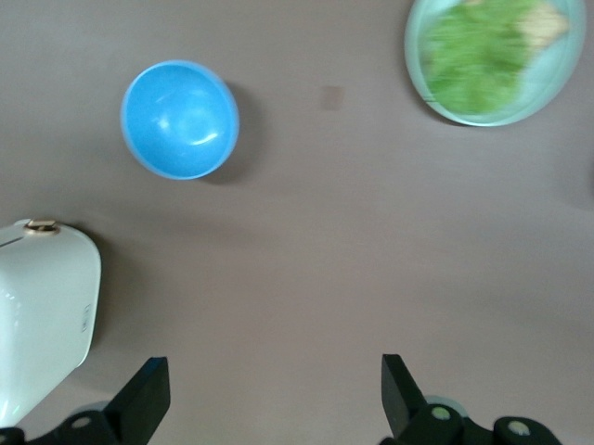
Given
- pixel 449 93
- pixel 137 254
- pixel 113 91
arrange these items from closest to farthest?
1. pixel 449 93
2. pixel 113 91
3. pixel 137 254

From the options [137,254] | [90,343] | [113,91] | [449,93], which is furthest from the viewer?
[90,343]

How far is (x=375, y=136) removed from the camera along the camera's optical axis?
0.47 metres

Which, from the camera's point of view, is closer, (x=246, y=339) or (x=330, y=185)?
(x=330, y=185)

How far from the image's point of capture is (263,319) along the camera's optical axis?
0.54m

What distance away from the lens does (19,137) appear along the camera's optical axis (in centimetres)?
47.9

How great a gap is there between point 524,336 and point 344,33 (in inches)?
19.94

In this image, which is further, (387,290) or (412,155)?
(387,290)

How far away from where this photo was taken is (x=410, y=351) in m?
0.55

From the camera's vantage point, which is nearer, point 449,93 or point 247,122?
point 449,93

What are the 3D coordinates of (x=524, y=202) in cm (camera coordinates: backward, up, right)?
(-49.1, 3.3, 30.9)

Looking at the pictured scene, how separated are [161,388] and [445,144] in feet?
1.47

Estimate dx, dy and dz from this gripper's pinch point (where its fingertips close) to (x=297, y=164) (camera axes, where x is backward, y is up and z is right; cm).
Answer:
(-31.9, 14.5, 0.7)

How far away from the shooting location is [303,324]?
0.55 m

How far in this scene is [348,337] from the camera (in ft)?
1.80

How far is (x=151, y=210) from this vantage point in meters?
0.50

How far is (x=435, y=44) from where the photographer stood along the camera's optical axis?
41.4cm

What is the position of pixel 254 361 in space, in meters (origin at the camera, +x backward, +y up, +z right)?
(-0.563, -0.211, -0.071)

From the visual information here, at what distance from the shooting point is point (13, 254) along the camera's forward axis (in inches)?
15.44

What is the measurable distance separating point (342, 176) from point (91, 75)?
0.35 meters

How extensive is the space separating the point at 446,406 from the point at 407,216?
41.2 centimetres

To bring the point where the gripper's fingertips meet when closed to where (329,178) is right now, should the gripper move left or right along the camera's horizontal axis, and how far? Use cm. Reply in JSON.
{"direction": "right", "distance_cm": 5.0}

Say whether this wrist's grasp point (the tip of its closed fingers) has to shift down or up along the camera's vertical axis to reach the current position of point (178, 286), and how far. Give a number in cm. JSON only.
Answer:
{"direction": "down", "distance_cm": 2.6}

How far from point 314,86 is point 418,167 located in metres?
0.17

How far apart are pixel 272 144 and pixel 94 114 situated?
0.24m

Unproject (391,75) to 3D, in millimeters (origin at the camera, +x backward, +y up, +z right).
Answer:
(-452, 191, 115)

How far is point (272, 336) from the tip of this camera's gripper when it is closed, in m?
0.40
